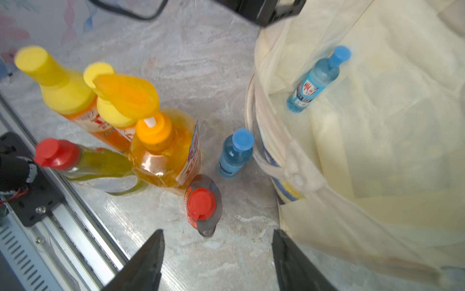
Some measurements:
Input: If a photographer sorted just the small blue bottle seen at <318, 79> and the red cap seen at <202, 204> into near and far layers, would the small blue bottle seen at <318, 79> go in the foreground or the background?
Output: The background.
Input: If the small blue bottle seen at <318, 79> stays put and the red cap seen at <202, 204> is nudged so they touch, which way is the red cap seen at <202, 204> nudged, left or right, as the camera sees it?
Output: Right.
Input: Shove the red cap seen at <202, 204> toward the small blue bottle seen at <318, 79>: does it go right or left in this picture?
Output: Right.
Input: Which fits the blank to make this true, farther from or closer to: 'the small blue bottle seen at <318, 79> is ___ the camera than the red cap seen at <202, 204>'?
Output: Farther from.
